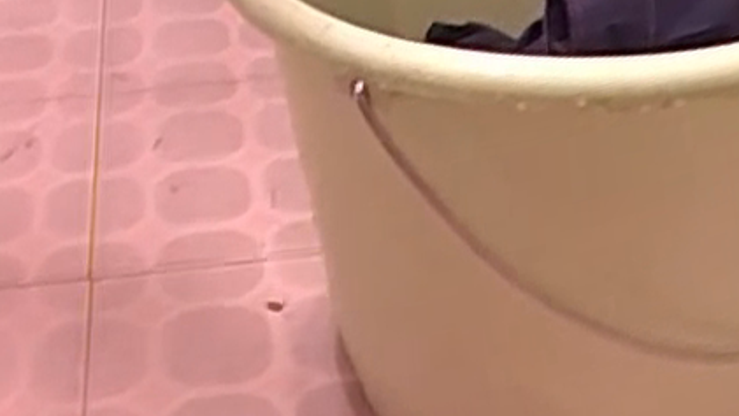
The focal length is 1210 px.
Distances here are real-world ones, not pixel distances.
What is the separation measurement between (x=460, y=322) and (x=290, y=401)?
19.1 centimetres

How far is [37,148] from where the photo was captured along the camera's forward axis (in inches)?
37.26

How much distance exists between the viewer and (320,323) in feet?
2.579

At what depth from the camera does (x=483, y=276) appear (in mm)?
529

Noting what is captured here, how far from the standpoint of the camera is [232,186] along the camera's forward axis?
911 millimetres

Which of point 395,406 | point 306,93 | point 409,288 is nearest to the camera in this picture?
point 306,93

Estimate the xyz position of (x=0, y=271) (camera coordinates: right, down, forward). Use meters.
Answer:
(-0.256, 0.044, 0.825)

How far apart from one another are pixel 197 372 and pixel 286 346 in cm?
6.0

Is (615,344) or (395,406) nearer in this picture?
(615,344)

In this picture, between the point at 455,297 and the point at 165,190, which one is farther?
the point at 165,190

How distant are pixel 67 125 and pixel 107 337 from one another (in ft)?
0.840

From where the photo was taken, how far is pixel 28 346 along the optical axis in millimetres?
775

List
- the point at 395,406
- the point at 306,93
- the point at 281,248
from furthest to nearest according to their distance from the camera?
the point at 281,248, the point at 395,406, the point at 306,93

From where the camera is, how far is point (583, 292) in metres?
0.544

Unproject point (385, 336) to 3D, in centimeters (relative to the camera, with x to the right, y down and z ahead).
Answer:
(0.7, 6.4, 61.0)

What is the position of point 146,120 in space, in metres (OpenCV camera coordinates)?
(-0.184, -0.072, 0.982)

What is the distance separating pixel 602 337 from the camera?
1.736 ft

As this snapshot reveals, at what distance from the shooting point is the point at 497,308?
0.540 metres

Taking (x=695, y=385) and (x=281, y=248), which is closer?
(x=695, y=385)

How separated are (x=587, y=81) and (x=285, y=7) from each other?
0.126 meters

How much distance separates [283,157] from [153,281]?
16.3 centimetres

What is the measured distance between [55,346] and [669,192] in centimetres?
44.1

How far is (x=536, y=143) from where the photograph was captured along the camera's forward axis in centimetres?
45.7
